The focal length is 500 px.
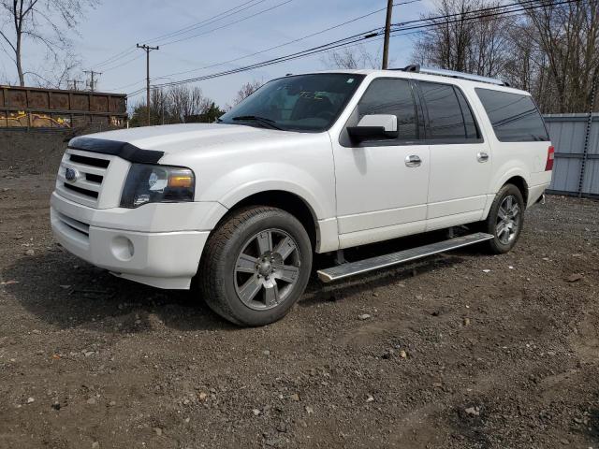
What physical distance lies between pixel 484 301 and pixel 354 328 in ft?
4.82

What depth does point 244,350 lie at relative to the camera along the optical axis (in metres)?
3.38

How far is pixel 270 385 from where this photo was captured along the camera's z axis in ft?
9.75

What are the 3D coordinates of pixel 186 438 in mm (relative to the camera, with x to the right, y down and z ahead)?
(-556, 1054, 2473)

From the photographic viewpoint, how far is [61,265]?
491 centimetres

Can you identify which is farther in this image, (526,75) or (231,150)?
(526,75)

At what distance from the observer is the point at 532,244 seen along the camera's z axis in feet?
22.3

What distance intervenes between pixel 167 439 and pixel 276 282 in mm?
1548

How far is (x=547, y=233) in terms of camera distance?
7582 mm

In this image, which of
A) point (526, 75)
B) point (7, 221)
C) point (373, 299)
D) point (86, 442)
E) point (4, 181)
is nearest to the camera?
point (86, 442)

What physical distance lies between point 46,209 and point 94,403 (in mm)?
6514

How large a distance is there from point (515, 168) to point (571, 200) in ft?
24.0

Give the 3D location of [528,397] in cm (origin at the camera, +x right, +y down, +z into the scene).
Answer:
(135, 102, 296)

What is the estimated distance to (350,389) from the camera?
297 centimetres

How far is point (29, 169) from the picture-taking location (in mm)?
15805

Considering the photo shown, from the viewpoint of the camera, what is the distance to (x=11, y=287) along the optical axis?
14.1 ft

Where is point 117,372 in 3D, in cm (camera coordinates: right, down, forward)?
(-109, 89, 302)

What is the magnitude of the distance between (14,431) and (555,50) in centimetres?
3524

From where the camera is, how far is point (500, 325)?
402cm

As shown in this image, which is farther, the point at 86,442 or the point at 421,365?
the point at 421,365

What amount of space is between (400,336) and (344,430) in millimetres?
1260

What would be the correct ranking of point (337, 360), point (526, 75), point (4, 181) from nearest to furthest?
1. point (337, 360)
2. point (4, 181)
3. point (526, 75)

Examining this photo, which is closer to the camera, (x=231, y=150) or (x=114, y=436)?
(x=114, y=436)
